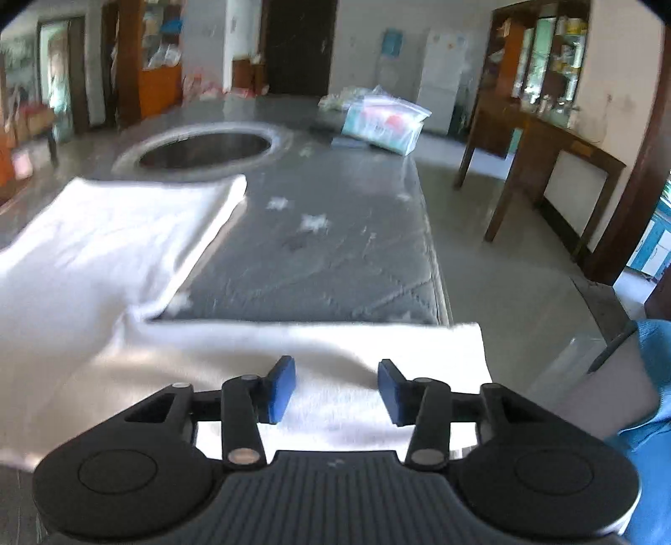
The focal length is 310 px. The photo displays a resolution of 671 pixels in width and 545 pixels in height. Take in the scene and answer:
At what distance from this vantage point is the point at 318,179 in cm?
40.9

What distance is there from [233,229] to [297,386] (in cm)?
18.8

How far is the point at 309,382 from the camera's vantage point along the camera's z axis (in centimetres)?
17.7

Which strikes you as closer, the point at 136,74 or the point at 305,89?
the point at 136,74

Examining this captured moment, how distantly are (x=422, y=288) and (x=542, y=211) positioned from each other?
2431 mm

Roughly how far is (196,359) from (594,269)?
2195 mm

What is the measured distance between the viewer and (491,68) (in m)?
2.77

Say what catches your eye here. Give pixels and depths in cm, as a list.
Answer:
- quilted tabletop (319, 252): 27.8 cm

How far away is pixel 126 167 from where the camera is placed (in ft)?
1.45

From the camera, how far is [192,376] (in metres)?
0.17

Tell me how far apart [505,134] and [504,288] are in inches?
108.34

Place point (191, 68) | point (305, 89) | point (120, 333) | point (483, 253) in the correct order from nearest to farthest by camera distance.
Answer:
point (120, 333) < point (483, 253) < point (191, 68) < point (305, 89)

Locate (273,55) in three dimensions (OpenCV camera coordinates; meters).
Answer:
(-0.865, -3.294, 3.391)

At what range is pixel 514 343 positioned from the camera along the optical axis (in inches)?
43.77

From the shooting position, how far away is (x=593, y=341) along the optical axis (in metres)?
1.14

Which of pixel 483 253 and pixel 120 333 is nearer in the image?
pixel 120 333

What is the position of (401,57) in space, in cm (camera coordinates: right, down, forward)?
(86.5, -304.2, 316.7)

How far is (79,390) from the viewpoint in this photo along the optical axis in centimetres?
14.3
